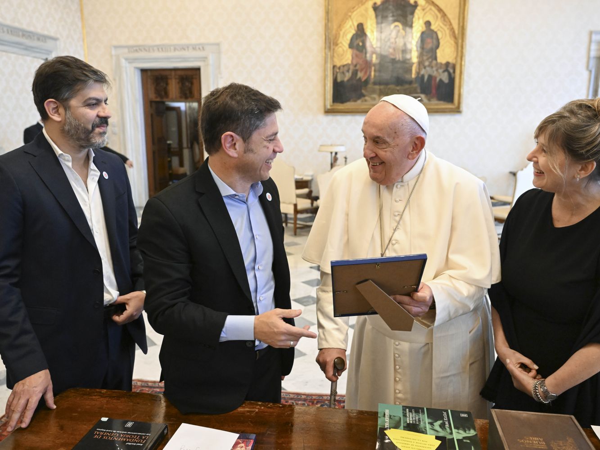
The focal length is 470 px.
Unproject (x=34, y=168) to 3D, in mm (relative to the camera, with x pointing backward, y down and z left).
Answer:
(-1830, -217, 1012)

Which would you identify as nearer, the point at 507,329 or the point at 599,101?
the point at 599,101

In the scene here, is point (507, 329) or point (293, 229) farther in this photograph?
point (293, 229)

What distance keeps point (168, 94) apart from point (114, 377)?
30.7ft

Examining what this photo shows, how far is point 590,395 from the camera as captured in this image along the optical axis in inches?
68.5

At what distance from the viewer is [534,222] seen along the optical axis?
6.15 ft

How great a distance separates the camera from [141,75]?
10631 mm

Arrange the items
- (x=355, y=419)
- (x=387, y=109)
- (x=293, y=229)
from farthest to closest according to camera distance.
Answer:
(x=293, y=229) > (x=387, y=109) > (x=355, y=419)

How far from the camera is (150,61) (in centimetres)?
1033

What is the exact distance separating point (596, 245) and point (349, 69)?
334 inches

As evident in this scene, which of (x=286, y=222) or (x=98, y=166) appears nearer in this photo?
(x=98, y=166)

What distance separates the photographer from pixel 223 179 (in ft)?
5.49

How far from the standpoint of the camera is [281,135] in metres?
9.97

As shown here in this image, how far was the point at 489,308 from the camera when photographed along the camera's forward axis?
2.29 meters

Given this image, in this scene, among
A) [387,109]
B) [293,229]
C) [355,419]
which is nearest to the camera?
[355,419]

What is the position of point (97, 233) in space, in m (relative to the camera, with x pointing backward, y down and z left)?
(-2.02, 0.04, 0.86)

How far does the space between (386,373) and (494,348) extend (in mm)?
476

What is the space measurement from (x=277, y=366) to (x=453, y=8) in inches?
351

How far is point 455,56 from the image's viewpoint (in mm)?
9070

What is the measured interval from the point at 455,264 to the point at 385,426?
75cm

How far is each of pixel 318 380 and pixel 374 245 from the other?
1894mm

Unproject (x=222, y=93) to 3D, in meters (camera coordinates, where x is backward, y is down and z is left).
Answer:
(-1.65, -0.46, 0.27)

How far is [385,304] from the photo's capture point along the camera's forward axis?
5.06 ft
